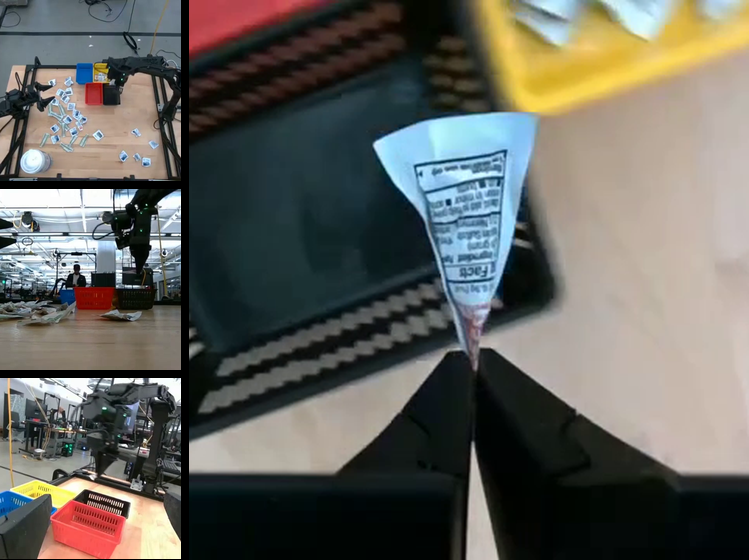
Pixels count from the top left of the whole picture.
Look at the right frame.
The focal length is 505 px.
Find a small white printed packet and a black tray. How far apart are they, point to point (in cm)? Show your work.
Small white printed packet: pixel (461, 196), depth ≈ 9.8 cm
Black tray: pixel (277, 234), depth ≈ 20.7 cm
Offset across the image ≈ 6.7 cm
Depth offset = 20.7 - 9.8 = 10.9 cm
Total distance = √(offset across the image² + depth offset²) = √(6.7² + 10.9²) = 12.8 cm
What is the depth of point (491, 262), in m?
0.099
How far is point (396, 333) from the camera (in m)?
0.179
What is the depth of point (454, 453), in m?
0.062
